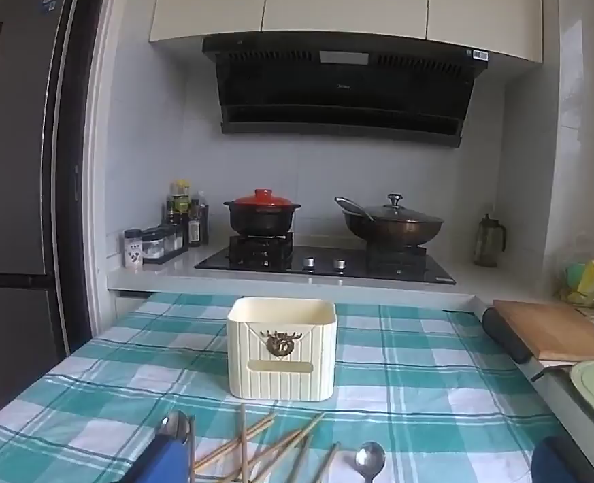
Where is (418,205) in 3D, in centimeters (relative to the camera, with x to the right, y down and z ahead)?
(46.9, -14.7, 158.5)

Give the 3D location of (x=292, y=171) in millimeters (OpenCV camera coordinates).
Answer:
(-20, -277, 1633)

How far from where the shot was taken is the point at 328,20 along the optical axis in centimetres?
116.7

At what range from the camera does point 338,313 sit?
40.05 inches

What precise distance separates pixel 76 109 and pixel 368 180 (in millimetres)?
1075

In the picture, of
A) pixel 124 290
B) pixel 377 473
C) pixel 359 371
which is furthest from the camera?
pixel 124 290

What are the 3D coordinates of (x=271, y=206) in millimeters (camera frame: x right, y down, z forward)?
(-79, -110, 1307)

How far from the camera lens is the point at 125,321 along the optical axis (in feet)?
3.013

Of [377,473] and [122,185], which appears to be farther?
[122,185]

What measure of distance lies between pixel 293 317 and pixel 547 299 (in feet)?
2.528

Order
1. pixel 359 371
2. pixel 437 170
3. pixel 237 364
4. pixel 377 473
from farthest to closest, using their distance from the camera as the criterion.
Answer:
pixel 437 170, pixel 359 371, pixel 237 364, pixel 377 473

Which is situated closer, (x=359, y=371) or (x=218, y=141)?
(x=359, y=371)

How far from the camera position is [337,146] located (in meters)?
1.598

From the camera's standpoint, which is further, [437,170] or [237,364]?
[437,170]

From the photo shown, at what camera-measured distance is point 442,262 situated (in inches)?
57.57

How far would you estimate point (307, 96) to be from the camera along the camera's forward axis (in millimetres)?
1438

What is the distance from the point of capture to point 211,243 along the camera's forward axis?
64.87 inches

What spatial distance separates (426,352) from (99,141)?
0.994m

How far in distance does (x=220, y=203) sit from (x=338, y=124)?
22.11 inches

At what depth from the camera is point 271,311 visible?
2.323 feet

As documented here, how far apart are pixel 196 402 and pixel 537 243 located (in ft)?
3.476

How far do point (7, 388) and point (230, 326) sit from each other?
1.225m

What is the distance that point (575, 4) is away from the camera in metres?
0.937
